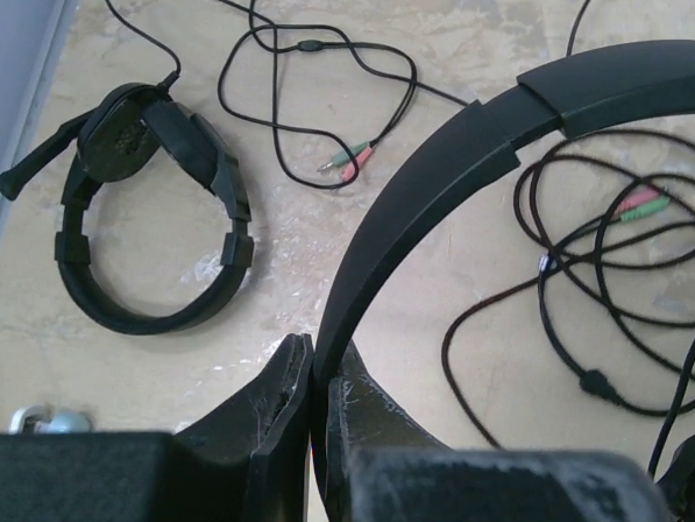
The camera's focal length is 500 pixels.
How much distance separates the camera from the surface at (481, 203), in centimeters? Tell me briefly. The surface at (481, 203) is at a depth of 38.0 cm.
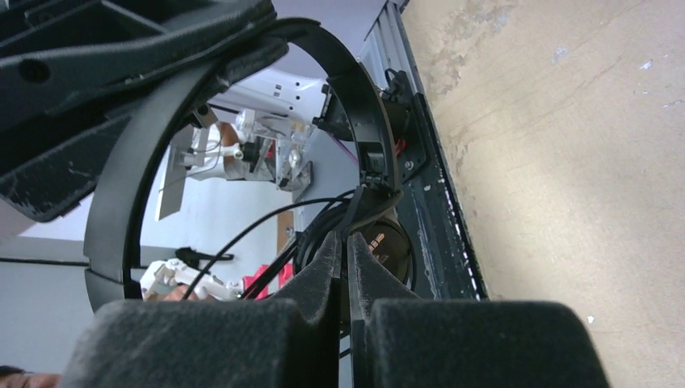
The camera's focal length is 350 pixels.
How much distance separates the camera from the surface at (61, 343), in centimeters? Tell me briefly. The surface at (61, 343) is at a depth of 214.4 cm.
